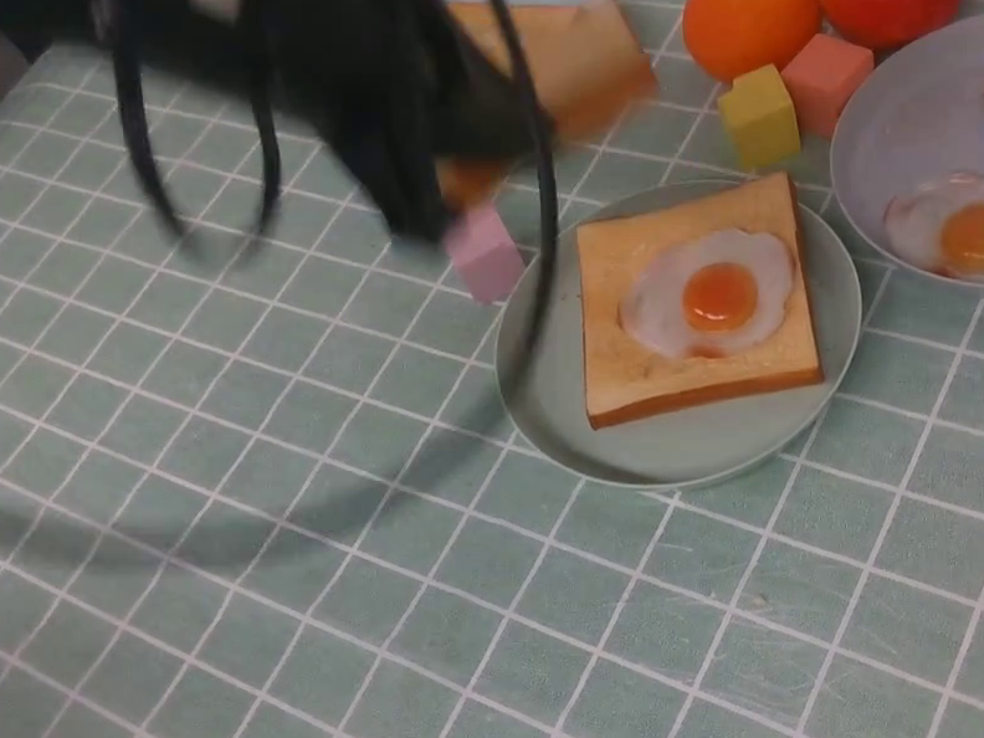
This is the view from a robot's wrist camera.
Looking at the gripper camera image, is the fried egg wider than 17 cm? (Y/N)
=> N
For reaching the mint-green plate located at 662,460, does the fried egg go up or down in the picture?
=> down
